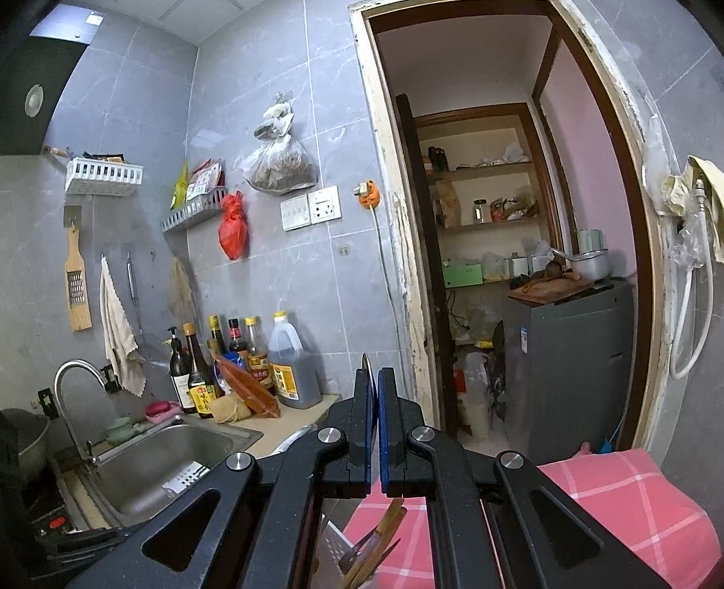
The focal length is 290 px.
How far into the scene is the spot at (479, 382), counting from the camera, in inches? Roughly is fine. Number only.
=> 58
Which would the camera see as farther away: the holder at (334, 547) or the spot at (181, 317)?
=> spot at (181, 317)
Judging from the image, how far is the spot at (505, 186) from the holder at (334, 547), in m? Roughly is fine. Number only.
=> 2.12
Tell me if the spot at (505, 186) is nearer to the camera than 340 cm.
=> yes
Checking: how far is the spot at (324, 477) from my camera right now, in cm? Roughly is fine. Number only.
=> 7
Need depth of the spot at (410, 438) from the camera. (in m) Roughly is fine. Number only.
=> 0.08
